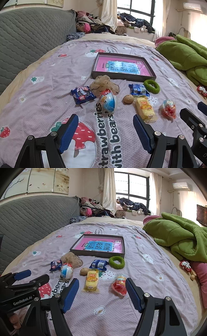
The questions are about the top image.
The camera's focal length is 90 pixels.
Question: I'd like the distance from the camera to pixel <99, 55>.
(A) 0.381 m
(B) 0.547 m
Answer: (B) 0.547 m

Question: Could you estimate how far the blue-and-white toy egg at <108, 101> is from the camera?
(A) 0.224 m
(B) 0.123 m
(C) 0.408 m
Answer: (A) 0.224 m

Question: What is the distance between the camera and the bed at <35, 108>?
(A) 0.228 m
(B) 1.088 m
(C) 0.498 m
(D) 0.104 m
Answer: (A) 0.228 m

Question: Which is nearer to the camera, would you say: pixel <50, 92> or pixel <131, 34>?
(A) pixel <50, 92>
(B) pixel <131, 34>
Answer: (A) pixel <50, 92>

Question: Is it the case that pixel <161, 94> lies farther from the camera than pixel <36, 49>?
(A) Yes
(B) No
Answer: (B) No

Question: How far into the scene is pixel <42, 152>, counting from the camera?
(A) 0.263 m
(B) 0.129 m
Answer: (B) 0.129 m

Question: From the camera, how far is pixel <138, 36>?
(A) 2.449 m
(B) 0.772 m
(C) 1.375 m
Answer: (A) 2.449 m

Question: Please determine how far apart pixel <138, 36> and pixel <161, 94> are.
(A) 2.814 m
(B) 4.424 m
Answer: (A) 2.814 m

